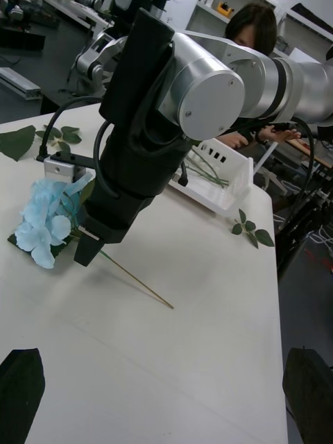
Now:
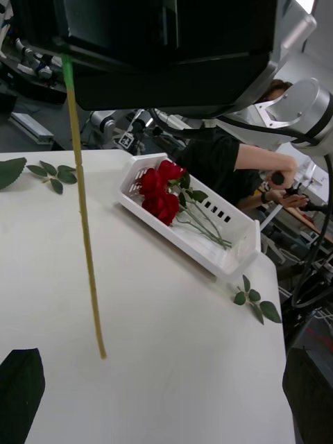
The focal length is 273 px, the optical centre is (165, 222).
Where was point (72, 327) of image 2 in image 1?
[103, 262]
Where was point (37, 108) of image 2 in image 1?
[17, 58]
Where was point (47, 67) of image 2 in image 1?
[17, 6]
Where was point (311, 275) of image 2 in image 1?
[305, 203]
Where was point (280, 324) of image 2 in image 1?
[273, 247]
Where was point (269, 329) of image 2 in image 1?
[262, 252]
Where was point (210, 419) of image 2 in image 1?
[214, 316]
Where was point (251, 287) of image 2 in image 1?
[247, 219]
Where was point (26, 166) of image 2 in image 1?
[35, 133]
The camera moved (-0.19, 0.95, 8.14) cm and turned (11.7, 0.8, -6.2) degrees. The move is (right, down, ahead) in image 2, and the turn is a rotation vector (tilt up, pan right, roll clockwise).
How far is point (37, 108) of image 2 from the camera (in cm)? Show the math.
In image 1: (17, 58)
Lens distortion: small
With the camera's turn undone = (17, 58) rotated by (-11.7, -0.8, 6.2) degrees = (41, 112)
Parallax in x = 41 − 37 = 4 px, too small to triangulate
Depth ≈ 320.4 cm
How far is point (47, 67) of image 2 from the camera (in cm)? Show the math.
In image 1: (17, 6)
Lens distortion: small
With the camera's turn undone = (17, 6) rotated by (-11.7, -0.8, 6.2) degrees = (50, 72)
Parallax in y = 72 − 67 = 5 px, too small to triangulate
Depth ≈ 352.6 cm
